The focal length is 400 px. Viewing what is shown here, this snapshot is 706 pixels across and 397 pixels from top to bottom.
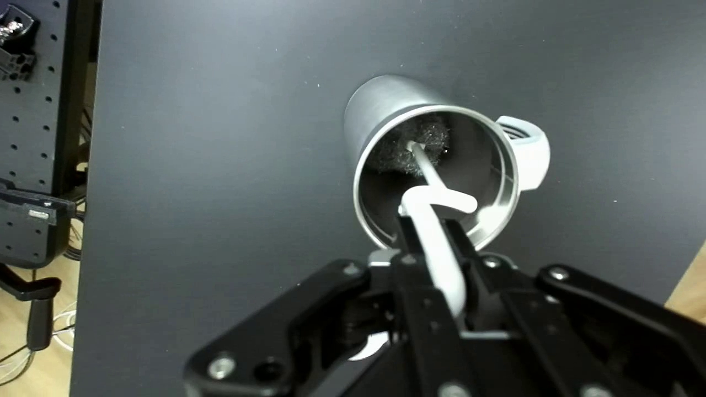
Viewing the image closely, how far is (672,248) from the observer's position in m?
0.479

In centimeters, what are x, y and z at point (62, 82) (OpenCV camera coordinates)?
(-28.9, -11.7, 40.1)

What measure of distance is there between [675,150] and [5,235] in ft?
2.439

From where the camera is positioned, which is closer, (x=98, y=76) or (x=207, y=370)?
(x=207, y=370)

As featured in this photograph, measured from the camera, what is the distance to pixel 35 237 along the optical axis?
454 mm

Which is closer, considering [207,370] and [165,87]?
[207,370]

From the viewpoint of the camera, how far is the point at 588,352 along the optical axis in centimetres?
8.0

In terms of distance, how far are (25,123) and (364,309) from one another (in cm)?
46.0

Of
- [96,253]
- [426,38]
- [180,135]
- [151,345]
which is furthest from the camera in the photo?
[151,345]

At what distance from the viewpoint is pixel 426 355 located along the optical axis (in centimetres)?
7.8

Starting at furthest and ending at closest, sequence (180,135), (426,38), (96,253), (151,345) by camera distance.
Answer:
1. (151,345)
2. (96,253)
3. (180,135)
4. (426,38)

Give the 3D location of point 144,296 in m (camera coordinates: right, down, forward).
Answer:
(-0.253, 0.116, 0.487)

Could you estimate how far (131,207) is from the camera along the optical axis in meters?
0.449

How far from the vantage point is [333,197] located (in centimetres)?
44.9

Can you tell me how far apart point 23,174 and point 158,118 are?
159 millimetres

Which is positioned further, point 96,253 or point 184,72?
point 96,253

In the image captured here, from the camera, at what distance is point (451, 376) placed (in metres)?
0.072

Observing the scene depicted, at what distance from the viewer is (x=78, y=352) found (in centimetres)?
51.2

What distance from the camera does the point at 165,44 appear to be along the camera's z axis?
1.292ft

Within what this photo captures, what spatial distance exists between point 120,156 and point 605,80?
1.674ft

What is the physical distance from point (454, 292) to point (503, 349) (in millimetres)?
34

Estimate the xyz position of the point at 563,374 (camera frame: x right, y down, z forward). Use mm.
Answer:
(38, 32, 74)

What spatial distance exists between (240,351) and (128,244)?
0.444 metres
